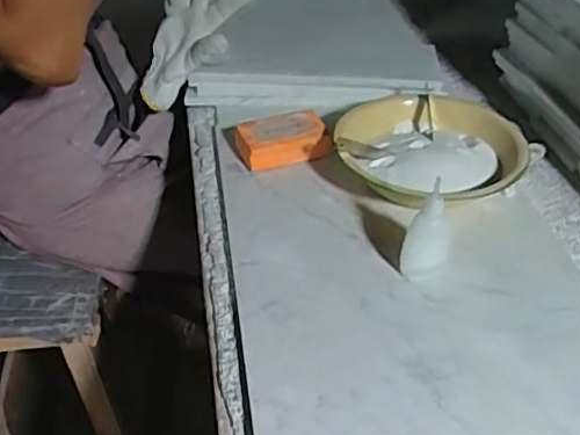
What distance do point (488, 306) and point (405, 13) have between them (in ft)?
1.897

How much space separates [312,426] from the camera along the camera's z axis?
471 mm

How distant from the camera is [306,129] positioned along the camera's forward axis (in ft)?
2.311

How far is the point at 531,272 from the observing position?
59.2cm

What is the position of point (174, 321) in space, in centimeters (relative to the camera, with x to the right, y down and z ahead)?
(-20.0, 18.1, 115.3)

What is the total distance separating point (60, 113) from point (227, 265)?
0.300 meters

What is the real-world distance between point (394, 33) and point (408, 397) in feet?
1.937

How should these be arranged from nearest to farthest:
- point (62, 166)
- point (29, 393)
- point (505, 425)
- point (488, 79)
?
point (505, 425), point (62, 166), point (488, 79), point (29, 393)

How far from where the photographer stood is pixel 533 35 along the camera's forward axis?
74.8 cm

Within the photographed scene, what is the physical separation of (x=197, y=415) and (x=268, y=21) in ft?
2.451

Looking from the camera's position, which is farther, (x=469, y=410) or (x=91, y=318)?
(x=91, y=318)

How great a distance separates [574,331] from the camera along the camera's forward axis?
0.543 m

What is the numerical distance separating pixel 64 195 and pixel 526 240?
1.671 feet

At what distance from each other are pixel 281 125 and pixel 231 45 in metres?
0.149

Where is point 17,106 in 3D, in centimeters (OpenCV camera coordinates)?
(-30.0, -12.3, 72.2)

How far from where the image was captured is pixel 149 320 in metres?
1.150

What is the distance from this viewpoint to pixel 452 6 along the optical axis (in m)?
1.041

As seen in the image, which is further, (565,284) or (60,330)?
(60,330)

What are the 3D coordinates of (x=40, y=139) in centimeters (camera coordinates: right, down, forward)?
(-28.2, -8.8, 74.1)

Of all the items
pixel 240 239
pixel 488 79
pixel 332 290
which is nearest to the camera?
pixel 332 290

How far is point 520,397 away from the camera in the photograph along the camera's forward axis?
49.2 cm

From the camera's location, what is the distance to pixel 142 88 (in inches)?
32.04

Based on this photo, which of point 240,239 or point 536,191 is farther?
point 536,191
